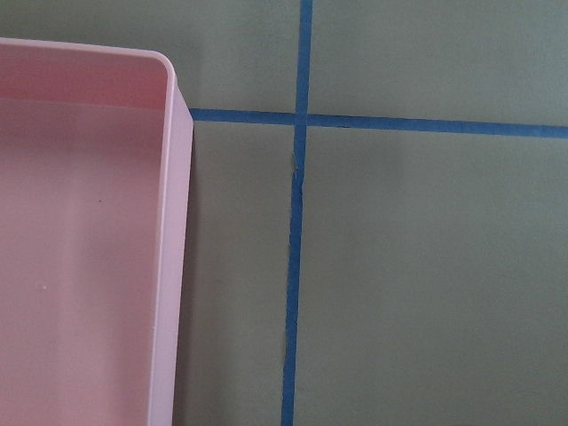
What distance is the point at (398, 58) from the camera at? About 35.2 cm.
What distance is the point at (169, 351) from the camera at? About 30.4 cm.
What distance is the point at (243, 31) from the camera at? About 34.9 cm.
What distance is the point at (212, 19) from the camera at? About 34.8 cm.
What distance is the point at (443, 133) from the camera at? About 35.3 cm.
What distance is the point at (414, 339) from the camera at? About 35.2 cm.
